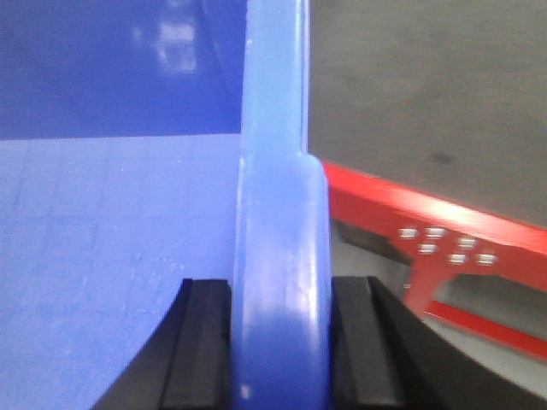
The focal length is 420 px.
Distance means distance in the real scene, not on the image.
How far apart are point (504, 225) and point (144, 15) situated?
403mm

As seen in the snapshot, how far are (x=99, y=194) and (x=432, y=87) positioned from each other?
468 mm

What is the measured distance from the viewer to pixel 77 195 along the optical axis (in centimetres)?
29.9

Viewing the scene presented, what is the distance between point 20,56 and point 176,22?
9.2cm

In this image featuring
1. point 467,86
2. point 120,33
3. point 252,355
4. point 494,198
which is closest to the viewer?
point 252,355

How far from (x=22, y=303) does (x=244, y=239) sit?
0.247 metres

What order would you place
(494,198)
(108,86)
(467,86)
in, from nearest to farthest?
(108,86) → (494,198) → (467,86)

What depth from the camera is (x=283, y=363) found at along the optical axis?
8.5cm

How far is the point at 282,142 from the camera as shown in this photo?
10.5 centimetres

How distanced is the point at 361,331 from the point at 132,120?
0.830 ft

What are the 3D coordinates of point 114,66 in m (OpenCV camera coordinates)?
(-0.092, -0.073, 0.250)

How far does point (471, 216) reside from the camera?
0.453 m

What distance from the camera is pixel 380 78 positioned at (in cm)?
60.0

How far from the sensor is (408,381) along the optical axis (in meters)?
0.073

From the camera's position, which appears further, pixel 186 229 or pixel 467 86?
pixel 467 86

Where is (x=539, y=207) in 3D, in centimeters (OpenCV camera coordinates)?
(30.4, 2.0, 47.7)

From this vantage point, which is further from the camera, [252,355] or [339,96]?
[339,96]

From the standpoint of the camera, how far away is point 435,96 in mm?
572

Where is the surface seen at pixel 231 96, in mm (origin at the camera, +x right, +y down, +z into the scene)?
(-26, -61, 273)

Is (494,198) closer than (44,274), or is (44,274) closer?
(44,274)

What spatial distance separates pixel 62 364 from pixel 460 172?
45.2cm

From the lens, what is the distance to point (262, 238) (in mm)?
93

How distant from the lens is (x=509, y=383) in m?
0.065
